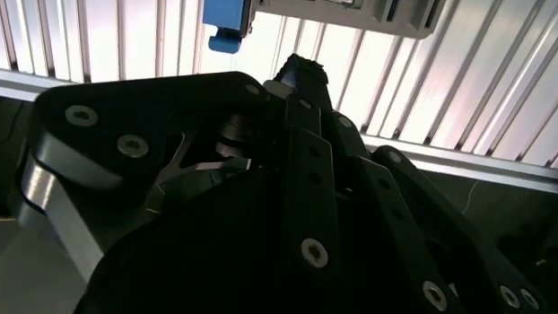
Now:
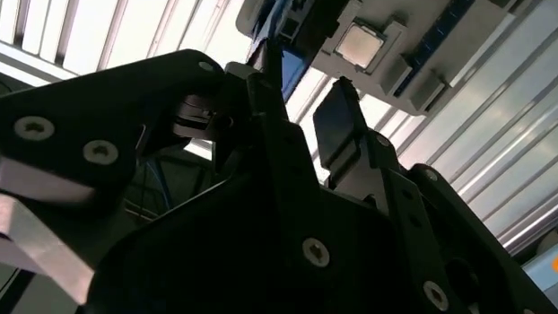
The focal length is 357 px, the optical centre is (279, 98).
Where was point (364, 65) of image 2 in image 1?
[350, 1]
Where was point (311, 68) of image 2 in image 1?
[304, 21]
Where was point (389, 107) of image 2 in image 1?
[394, 37]
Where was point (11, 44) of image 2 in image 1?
[48, 78]
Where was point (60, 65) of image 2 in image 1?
hidden
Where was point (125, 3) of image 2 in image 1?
[123, 12]
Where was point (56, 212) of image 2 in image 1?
on the gripper
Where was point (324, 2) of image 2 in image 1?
out of view
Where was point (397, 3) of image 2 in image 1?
out of view
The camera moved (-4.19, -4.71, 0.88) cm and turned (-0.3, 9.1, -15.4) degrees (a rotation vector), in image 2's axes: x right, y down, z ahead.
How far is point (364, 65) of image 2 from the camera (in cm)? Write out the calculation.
Same point in image 1: (350, 1)
Lens distortion: small
Without the rotation = (350, 1) rotated by (0.3, -9.1, 15.4) degrees = (316, 16)
Shift in y = 16 − 65 = -49 px
Pixels from centre = 16 − 98 = -82 px
Depth = (focal length × move down − pixels from centre × move ahead) ÷ shift = (357 × (-4.71) − (-82) × 0.88) ÷ (-49) = (-1681.47 − (-72.16)) ÷ (-49) = -1609.31 ÷ (-49) = 32.8 cm
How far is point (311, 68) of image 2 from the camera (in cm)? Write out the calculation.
Same point in image 1: (304, 21)
Lens distortion: small
Without the rotation = (304, 21) rotated by (0.3, -9.1, 15.4) degrees = (268, 21)
Shift in y = 21 − 68 = -47 px
Pixels from centre = 21 − 98 = -77 px
Depth = (focal length × move down − pixels from centre × move ahead) ÷ shift = (357 × (-4.71) − (-77) × 0.88) ÷ (-47) = (-1681.47 − (-67.76)) ÷ (-47) = -1613.71 ÷ (-47) = 34.3 cm
